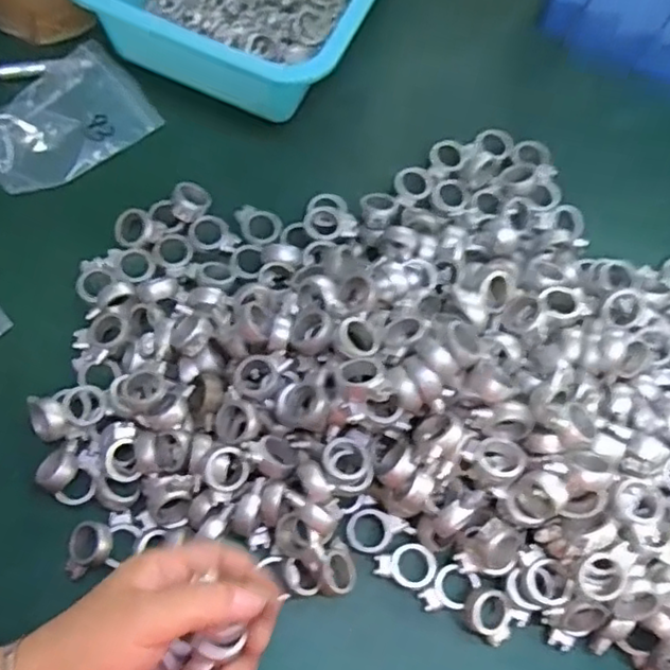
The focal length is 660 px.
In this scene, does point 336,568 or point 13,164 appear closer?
point 336,568

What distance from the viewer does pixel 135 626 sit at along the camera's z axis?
0.830ft

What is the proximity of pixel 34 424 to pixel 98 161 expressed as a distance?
19.4cm

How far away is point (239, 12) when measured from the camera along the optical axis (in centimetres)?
52.6

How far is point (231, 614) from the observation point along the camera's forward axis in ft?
0.888

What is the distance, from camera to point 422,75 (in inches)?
22.25

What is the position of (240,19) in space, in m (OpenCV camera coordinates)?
(-0.075, -0.224, 0.522)

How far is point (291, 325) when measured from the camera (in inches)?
15.65

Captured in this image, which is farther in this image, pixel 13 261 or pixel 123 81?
pixel 123 81

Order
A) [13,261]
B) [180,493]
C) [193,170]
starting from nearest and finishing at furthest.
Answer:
1. [180,493]
2. [13,261]
3. [193,170]

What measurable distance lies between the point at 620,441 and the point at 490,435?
0.072 m

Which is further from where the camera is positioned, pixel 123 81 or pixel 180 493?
pixel 123 81

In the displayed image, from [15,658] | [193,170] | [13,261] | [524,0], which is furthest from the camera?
[524,0]

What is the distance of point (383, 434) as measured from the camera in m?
0.383

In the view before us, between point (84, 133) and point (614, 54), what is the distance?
1.314 ft

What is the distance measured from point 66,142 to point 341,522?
316 mm

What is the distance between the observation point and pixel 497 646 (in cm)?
36.6

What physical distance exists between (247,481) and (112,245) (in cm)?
19.5

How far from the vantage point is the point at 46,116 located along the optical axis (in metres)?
0.468

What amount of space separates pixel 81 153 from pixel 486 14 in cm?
35.1

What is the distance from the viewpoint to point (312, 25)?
52.7cm

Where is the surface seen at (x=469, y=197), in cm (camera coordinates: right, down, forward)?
(8.9, -9.0, 49.7)

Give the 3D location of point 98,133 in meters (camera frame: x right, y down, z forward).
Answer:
(-0.168, -0.135, 0.469)
